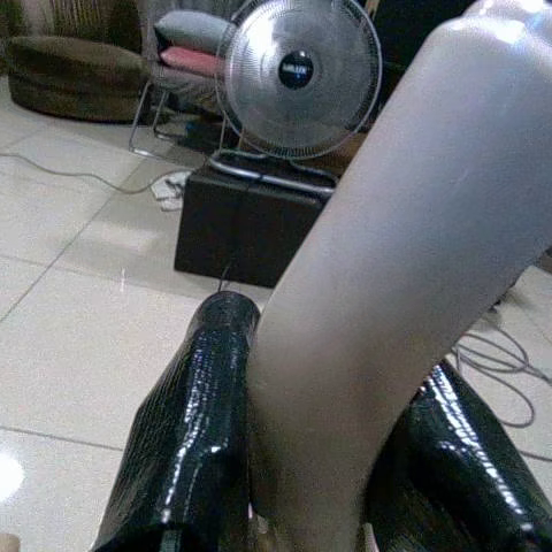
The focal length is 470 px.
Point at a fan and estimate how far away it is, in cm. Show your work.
Pixel: (299, 60)
Endpoints: (216, 81), (380, 81)
Apparent size = 380 - 216 = 164 px
Physical size ≈ 41.3 cm
Distance from the camera = focal length × physical size / apparent size = 470 × 41.3 / 164 = 118.4 cm
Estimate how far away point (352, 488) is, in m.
0.064
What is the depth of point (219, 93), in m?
1.202
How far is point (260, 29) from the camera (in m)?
1.133
